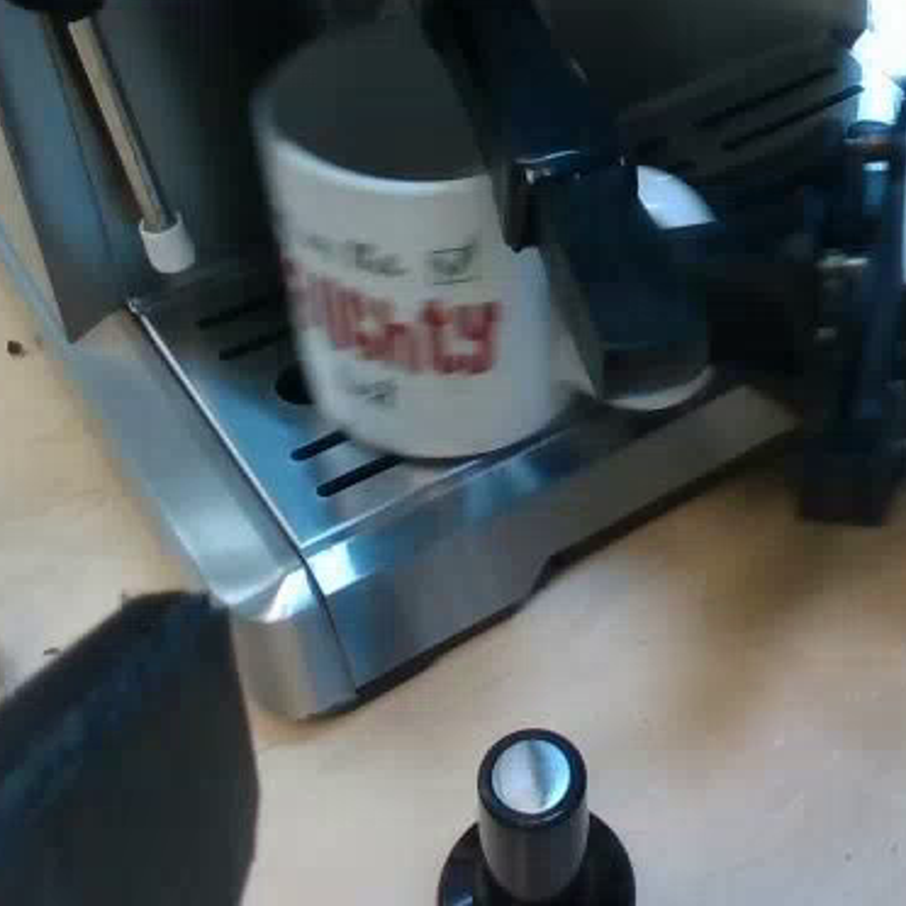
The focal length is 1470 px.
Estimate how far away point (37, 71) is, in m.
0.391
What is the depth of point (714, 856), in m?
0.391
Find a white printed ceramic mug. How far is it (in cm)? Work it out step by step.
Pixel: (437, 351)
Opposite edges: (322, 41), (474, 454)
Apparent size = √((474 − 322)² + (454 − 41)²) = 440 px
True size ≈ 11.7 cm
Distance from the camera = focal length × true size ÷ apparent size = 1470 × 11.7 ÷ 440 = 39.1 cm
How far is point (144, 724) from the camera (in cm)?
9.9
